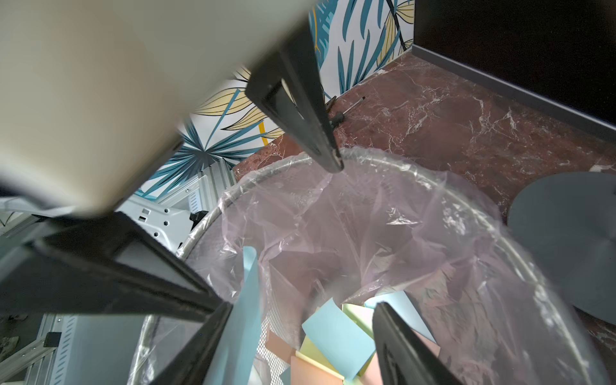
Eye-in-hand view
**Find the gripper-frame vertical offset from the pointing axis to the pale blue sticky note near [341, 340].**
0.164 meters down

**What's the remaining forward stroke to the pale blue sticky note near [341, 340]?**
0.085 meters

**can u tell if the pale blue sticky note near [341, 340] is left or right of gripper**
right

